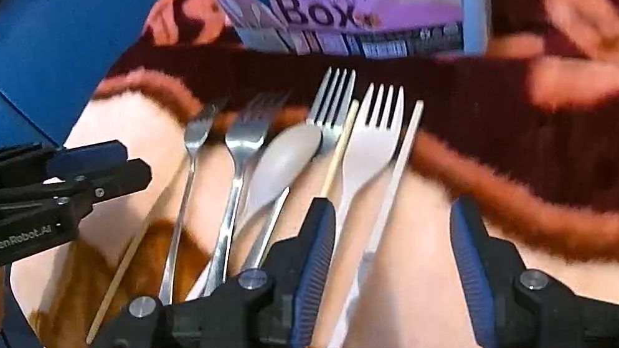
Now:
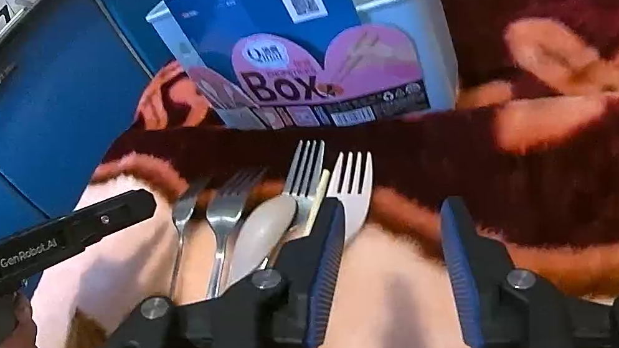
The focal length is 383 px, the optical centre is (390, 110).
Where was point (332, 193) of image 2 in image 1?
[359, 126]
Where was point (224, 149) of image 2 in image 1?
[241, 70]
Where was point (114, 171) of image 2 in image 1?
[120, 87]
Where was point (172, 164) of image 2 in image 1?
[184, 82]
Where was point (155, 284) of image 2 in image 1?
[163, 210]
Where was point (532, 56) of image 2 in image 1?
[565, 16]
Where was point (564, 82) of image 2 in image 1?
[594, 46]
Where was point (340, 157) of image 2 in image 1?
[371, 90]
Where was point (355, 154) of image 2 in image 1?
[387, 87]
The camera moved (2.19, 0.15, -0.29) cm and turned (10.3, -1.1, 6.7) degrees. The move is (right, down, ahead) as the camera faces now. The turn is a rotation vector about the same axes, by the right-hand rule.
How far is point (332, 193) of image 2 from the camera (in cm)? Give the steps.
Same point in image 1: (359, 126)
Lens distortion: small
Corrected for the turn = (359, 126) rotated by (-10.3, 1.1, -6.7) degrees = (372, 199)
Disparity in x = 372 − 332 = 40 px
Pixels from centre = 372 − 390 = -18 px
Depth = (focal length × move right − pixels from centre × move ahead) / disparity = (383 × 2.19 − (-18) × (-0.29)) / 40 = (838.77 − 5.22) / 40 = 833.55 / 40 = 20.8 cm
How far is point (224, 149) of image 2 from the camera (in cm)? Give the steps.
Same point in image 1: (241, 70)
Lens distortion: too large to triangulate
Estimated depth ≈ 26.3 cm
